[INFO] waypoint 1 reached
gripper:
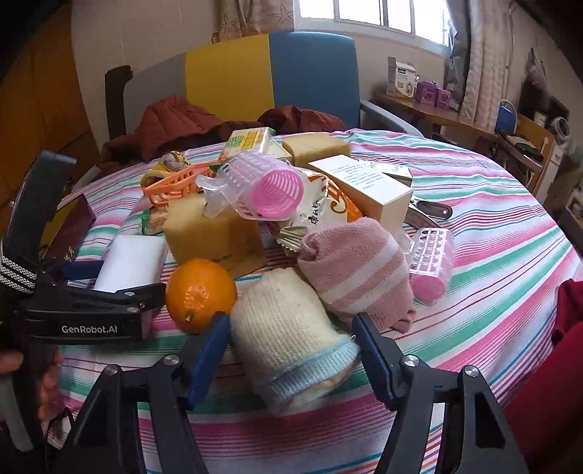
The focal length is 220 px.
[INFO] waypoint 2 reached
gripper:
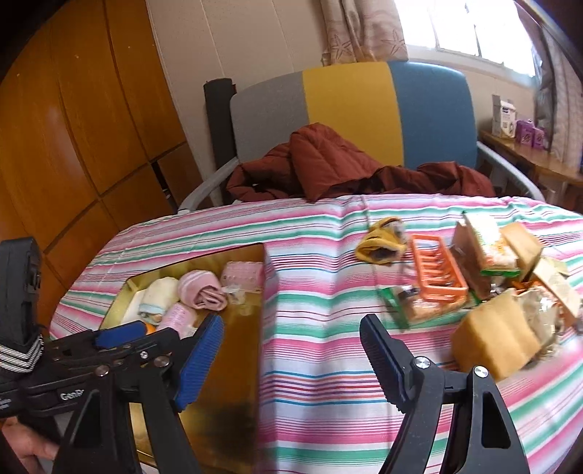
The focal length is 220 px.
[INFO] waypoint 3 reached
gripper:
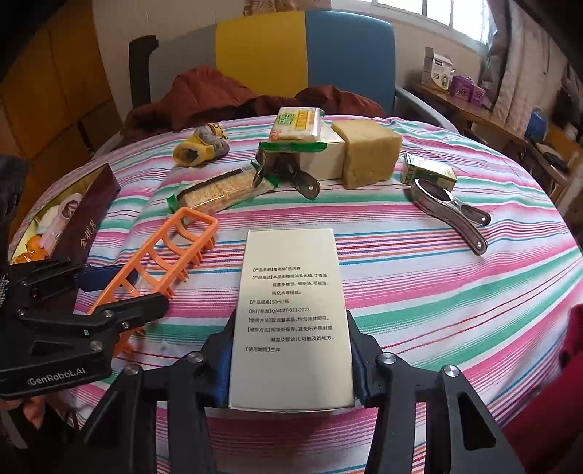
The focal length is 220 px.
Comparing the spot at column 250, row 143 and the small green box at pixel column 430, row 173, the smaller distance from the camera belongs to the small green box at pixel column 430, row 173.
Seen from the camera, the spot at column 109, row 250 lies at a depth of 8.0 inches.
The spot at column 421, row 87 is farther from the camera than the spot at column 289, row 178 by 18.9 inches.
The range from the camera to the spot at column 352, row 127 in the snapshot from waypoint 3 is 8.8 inches.
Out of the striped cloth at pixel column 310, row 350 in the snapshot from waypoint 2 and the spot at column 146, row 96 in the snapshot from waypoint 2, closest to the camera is the striped cloth at pixel column 310, row 350 in the snapshot from waypoint 2.
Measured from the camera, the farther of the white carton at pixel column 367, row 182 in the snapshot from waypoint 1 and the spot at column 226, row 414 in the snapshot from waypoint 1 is the white carton at pixel column 367, row 182 in the snapshot from waypoint 1.
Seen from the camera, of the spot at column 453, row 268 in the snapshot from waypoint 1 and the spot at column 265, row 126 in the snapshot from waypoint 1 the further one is the spot at column 265, row 126 in the snapshot from waypoint 1.
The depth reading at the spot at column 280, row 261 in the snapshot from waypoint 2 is 13.1 inches.
